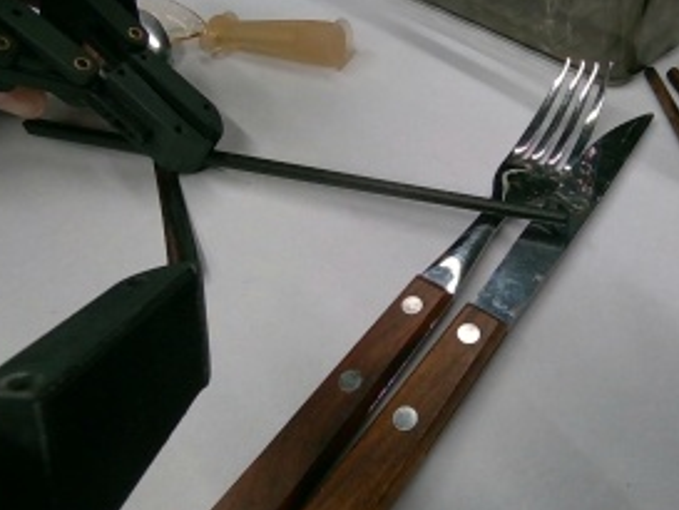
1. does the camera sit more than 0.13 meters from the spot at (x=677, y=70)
yes
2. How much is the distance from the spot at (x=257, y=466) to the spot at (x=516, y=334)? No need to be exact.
about 0.07 meters
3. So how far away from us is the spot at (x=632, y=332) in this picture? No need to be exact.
about 0.14 meters
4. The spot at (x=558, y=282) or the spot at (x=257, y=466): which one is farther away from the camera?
the spot at (x=558, y=282)
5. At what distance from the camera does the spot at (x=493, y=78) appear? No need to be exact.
about 0.22 meters
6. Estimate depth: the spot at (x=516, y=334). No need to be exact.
about 0.15 meters
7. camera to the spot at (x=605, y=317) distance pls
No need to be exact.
about 0.14 meters
